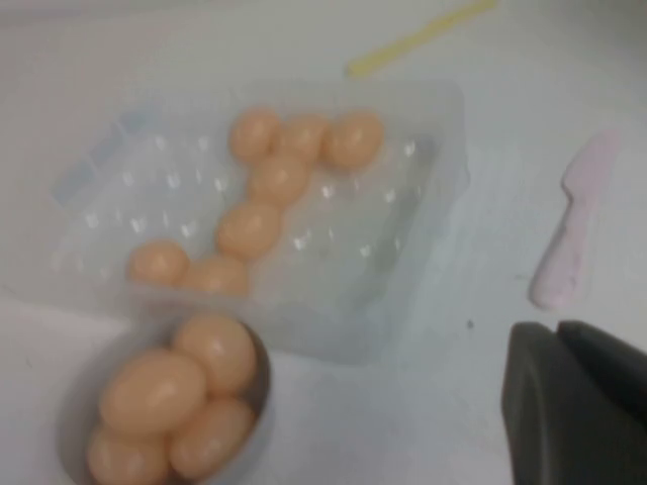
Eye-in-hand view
Query: Checking: how far is the egg box at (404, 263) from my camera right now in m? Leave out the unit.
Result: 0.411
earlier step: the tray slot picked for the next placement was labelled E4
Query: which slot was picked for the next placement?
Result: the slot picked was E4.
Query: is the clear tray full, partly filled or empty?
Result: partly filled
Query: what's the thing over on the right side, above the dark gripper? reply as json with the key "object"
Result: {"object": "pink plastic-looking utensil"}
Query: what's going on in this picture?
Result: a blurry view of a pale tabletop with a clear tray and a round bowl that both hold orange-brown egg-shaped things, plus a pink utensil, a yellow stick and a dark gripper at the edge.
